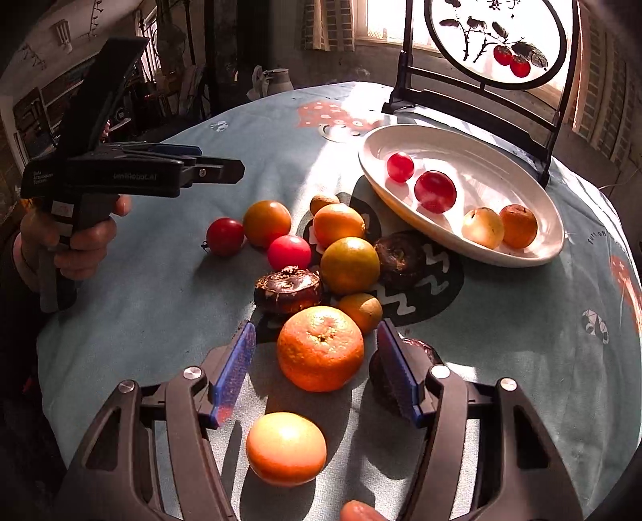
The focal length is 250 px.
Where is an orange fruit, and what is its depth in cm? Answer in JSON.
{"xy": [319, 342], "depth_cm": 11.1}
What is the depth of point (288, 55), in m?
1.118
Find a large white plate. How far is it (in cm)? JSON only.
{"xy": [489, 180], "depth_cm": 25.9}
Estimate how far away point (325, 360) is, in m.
0.107
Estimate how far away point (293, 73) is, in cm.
119.3
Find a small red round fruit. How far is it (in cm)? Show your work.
Location: (288, 250)
Edge pixels: (266, 254), (311, 250)
Apparent size = sqrt((311 - 266)^2 + (254 - 250)^2) = 45 px
Actual size: about 3.1 cm
Depth = focal length * actual size / apparent size = 250 * 3.1 / 45 = 17.2 cm
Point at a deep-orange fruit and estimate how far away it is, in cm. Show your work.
Location: (268, 219)
Edge pixels: (245, 235), (286, 208)
Apparent size = sqrt((286 - 245)^2 + (235 - 208)^2) = 49 px
Actual size: about 3.7 cm
Depth = focal length * actual size / apparent size = 250 * 3.7 / 49 = 18.9 cm
